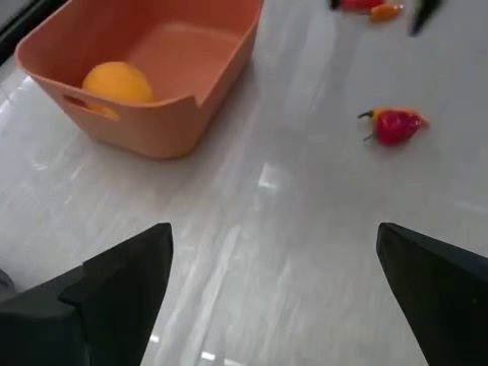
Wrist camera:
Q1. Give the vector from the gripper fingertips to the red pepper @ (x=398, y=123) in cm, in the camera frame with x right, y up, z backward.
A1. [11.9, 7.2, -16.9]

